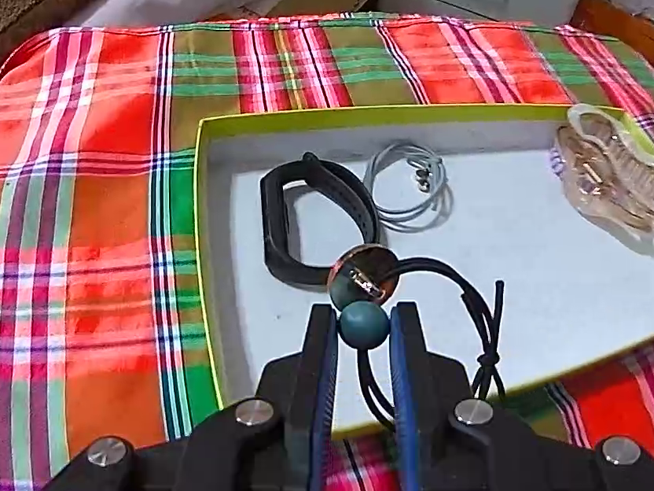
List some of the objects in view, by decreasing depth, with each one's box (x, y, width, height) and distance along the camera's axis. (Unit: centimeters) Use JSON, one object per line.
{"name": "gray coiled cable", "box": [363, 141, 87, 91], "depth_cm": 26.3}
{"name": "black wristband", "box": [260, 153, 121, 136], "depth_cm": 23.3}

